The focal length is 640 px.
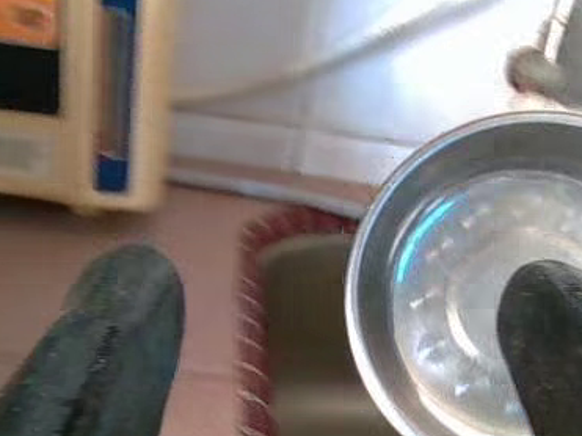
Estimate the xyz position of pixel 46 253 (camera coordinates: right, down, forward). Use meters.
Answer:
(-0.123, 0.018, 0.317)

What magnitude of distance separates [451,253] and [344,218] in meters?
0.21

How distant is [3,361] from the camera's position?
235 millimetres

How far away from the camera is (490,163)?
23.5 cm

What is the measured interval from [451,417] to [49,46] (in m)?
0.23

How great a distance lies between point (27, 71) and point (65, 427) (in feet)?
0.87

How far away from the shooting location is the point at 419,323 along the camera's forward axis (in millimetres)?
234

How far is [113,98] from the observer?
30.3 centimetres

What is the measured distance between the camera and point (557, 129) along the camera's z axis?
23.0 cm

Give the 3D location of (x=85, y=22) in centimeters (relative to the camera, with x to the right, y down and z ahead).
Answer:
(-9.2, -8.7, 28.7)

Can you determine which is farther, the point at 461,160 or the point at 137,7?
the point at 137,7

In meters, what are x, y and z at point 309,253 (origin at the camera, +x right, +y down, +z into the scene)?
(0.012, 0.024, 0.415)

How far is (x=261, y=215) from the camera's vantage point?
1.370 feet

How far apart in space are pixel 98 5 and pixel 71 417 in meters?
0.26

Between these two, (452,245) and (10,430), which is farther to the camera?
(452,245)

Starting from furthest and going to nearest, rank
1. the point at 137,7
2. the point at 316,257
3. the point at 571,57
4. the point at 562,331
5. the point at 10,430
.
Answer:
1. the point at 571,57
2. the point at 316,257
3. the point at 137,7
4. the point at 562,331
5. the point at 10,430

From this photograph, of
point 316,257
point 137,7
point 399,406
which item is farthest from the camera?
point 316,257

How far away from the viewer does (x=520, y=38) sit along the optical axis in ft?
1.59

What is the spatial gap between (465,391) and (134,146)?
0.641 feet

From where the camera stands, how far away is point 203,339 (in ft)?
0.90

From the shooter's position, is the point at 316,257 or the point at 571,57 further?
the point at 571,57

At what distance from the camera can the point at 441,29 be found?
478mm

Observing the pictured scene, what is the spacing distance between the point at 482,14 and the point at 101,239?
32.5 centimetres
